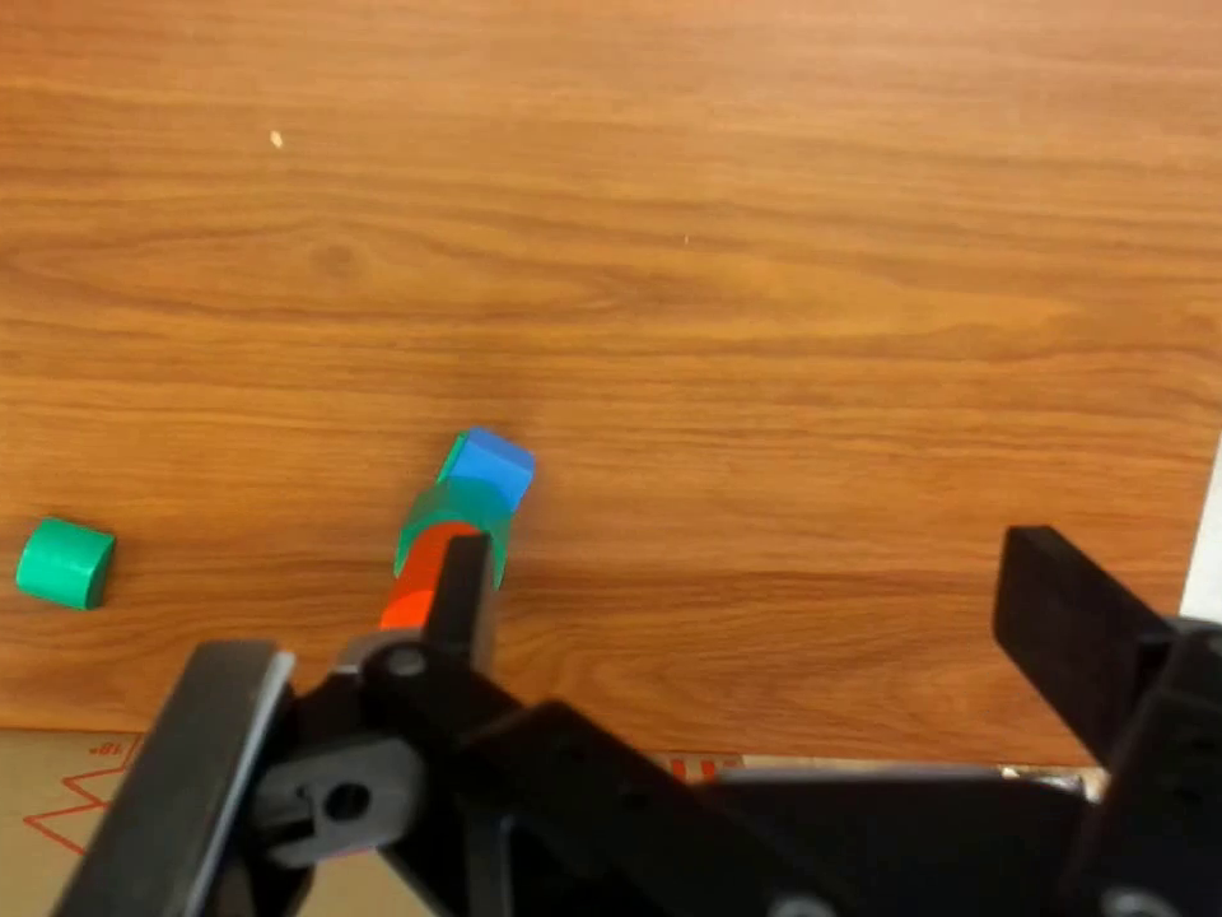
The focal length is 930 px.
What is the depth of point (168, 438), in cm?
39.3
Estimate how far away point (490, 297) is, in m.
0.381
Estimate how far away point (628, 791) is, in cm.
8.5
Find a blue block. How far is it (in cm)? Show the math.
Location: (486, 460)
Endpoints: (452, 450), (527, 488)
Size in the image = √((527 - 452)² + (488 - 450)²) = 84 px
Physical size ≈ 3.2 cm
Depth = focal length × physical size / size in the image = 930 × 3.2 / 84 = 35.4 cm
